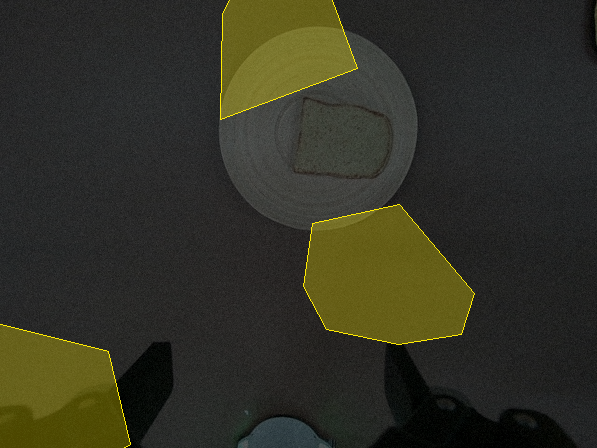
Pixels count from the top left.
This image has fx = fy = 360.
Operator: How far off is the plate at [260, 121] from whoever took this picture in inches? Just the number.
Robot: 22.6
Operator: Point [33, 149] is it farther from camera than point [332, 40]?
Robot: Yes
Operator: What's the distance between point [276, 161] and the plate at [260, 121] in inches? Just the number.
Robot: 2.7
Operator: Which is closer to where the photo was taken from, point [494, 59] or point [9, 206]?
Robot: point [494, 59]
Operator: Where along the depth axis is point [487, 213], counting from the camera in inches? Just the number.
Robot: 23.9
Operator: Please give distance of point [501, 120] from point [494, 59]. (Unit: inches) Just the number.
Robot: 3.7
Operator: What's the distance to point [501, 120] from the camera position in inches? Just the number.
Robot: 22.5
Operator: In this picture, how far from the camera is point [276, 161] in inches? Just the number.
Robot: 23.3
